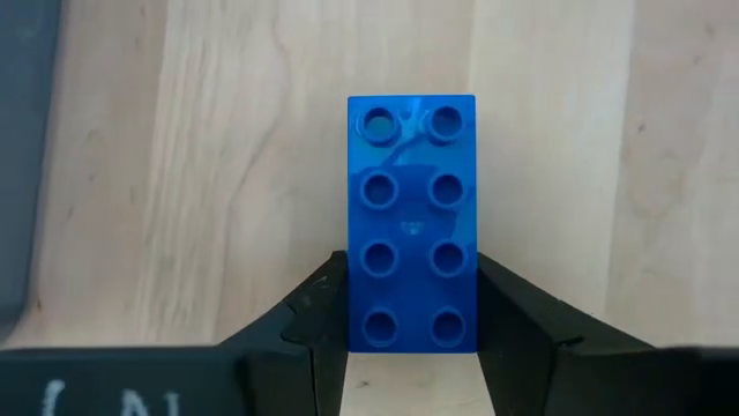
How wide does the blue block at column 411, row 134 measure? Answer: About 30 mm, judging by the image.
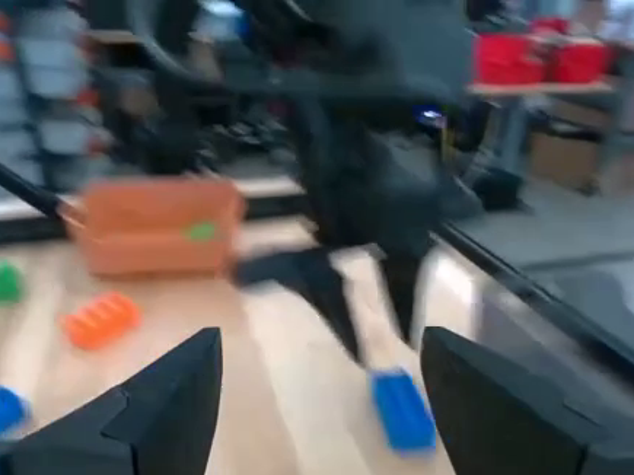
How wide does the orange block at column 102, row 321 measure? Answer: About 41 mm, judging by the image.
